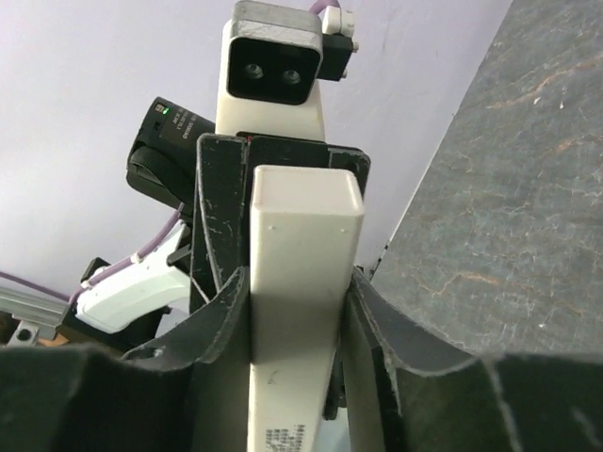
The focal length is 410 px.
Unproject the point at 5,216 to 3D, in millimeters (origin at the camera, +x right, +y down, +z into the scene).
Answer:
(-540, -18, 739)

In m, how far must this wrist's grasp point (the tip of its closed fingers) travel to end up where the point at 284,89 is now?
0.105

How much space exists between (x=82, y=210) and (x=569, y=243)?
75.7cm

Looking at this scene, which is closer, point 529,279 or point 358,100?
point 529,279

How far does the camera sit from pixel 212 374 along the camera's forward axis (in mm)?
75

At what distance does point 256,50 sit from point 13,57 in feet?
2.196

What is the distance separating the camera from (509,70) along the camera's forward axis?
1.920ft

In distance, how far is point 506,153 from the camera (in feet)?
1.745

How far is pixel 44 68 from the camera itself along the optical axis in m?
0.662

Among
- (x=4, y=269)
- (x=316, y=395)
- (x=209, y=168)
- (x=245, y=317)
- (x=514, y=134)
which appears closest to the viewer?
(x=245, y=317)

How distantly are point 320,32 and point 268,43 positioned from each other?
0.026m

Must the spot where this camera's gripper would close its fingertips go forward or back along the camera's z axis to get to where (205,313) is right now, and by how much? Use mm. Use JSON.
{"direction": "back", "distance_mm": 51}

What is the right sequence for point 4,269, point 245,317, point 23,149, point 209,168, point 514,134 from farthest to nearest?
point 4,269 > point 23,149 > point 514,134 > point 209,168 > point 245,317

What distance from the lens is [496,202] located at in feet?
1.699

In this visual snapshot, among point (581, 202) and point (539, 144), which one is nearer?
point (581, 202)

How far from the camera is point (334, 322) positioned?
128 millimetres

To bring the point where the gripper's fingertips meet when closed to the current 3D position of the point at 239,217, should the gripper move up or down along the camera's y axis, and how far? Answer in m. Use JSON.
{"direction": "up", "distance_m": 0.021}

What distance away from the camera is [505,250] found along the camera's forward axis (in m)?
0.473

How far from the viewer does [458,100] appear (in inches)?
29.72

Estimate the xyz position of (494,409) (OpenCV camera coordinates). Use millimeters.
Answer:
(19, 18, 40)

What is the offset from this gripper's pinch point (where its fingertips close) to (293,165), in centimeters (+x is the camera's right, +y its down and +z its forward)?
(-0.3, -4.8, 5.6)

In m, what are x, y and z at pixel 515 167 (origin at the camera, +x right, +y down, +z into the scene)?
(0.268, -0.074, 0.506)

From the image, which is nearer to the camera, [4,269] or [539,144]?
[539,144]

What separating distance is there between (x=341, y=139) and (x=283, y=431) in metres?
0.652

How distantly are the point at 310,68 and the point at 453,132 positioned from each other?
1.799 feet

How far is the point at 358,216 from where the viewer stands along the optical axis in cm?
10.6

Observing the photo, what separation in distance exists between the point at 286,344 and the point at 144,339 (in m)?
0.412
